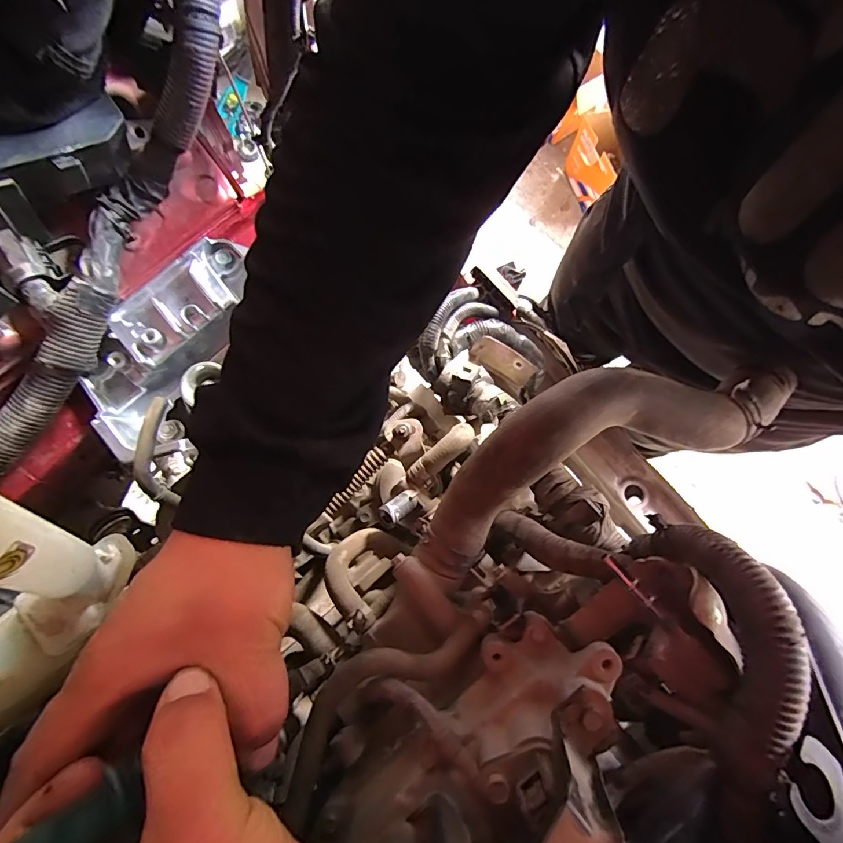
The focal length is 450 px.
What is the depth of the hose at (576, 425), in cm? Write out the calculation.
Edges: (415, 557), (790, 373)
True span ≈ 29.9 cm
Span in the image = √((790 − 415)² + (557 − 373)²) = 418 px
Depth = focal length × true span ÷ span in the image = 450 × 29.9 ÷ 418 = 32.2 cm
